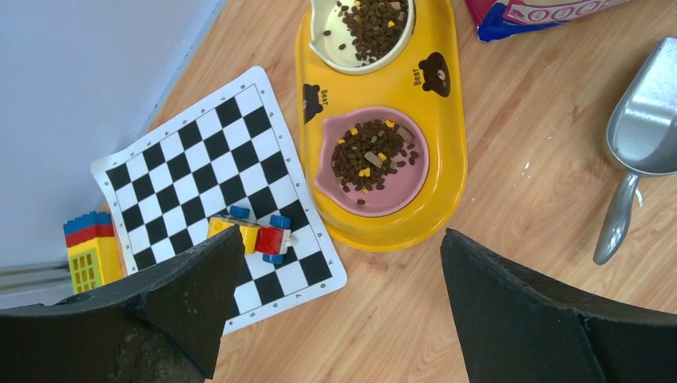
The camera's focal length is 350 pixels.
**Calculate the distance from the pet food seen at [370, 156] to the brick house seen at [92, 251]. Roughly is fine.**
Around 45 centimeters.

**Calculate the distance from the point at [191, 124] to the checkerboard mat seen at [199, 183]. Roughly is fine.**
Around 10 centimeters.

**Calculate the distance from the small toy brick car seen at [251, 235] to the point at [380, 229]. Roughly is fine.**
Around 15 centimeters.

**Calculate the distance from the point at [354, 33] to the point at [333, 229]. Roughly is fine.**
Around 25 centimeters.

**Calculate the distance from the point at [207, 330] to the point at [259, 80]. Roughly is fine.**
Around 45 centimeters.

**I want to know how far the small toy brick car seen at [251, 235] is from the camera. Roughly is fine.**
40 centimeters from the camera.

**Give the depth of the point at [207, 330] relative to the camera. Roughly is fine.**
Its depth is about 11 centimeters.

